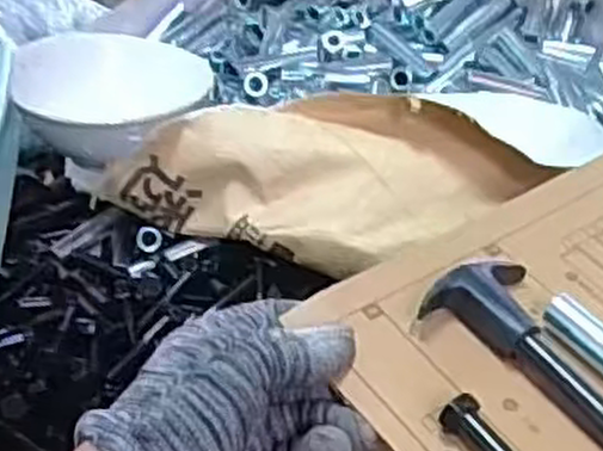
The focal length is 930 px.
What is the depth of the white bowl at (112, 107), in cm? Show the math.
Endpoints: (10, 88), (211, 95)
Real size ~ 13.9 cm
Size in pixels = sqrt((211 - 10)**2 + (95 - 88)**2) = 201 px
Depth = focal length * real size / size in pixels = 930 * 13.9 / 201 = 64.3 cm
